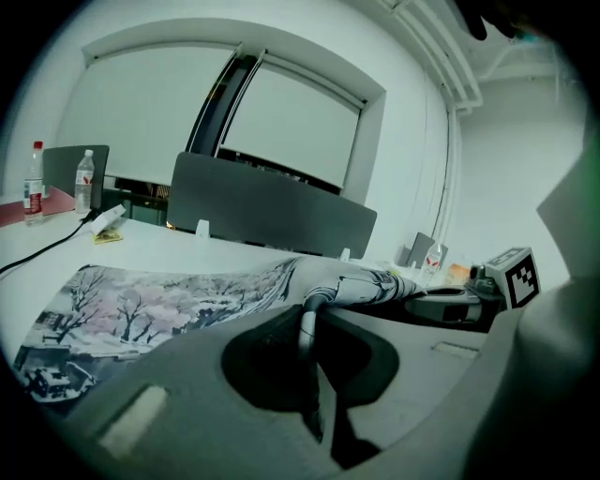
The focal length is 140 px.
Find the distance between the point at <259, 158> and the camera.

It's 61.2 cm away.

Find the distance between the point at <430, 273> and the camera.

It's 46.8 cm away.

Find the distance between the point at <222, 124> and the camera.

It's 51.1 cm away.

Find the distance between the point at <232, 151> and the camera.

It's 55.9 cm away.

